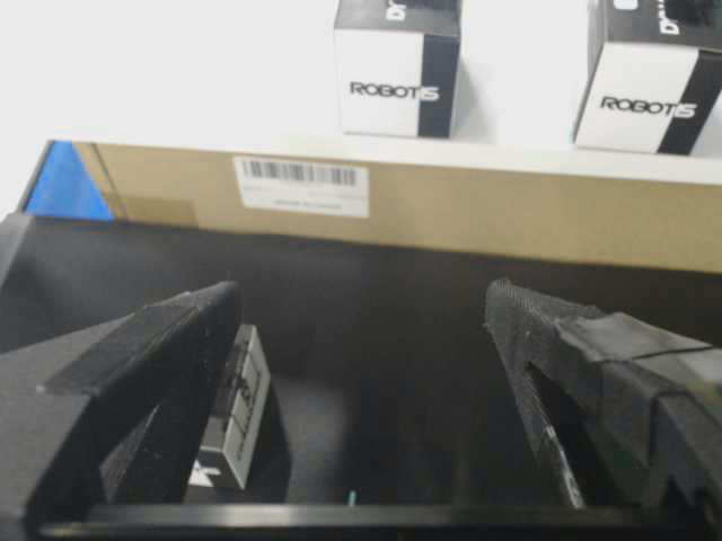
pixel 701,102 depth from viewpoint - 10.9 in
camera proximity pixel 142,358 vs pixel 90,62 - pixel 142,358
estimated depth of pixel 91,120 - 12.9 in
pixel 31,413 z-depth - 3.2 in
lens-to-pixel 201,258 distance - 16.2 in
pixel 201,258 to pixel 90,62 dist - 4.7 in
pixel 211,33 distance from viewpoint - 14.0 in
